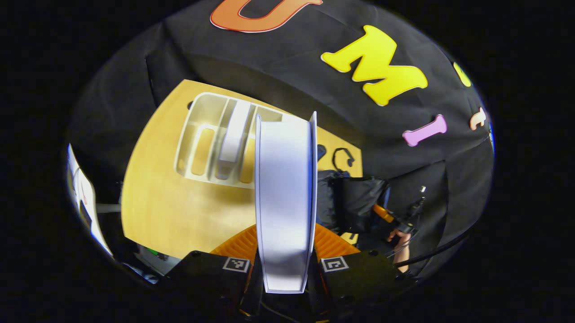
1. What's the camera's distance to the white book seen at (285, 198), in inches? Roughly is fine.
It's roughly 4 inches from the lens.
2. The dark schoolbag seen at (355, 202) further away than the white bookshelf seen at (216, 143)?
yes
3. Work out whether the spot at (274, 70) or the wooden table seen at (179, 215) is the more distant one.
That would be the spot at (274, 70).
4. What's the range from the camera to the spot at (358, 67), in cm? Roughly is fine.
The spot at (358, 67) sits about 30 centimeters away.
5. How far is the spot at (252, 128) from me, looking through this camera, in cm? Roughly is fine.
Looks like 44 centimeters.
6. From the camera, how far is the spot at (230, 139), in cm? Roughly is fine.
Approximately 26 centimeters.
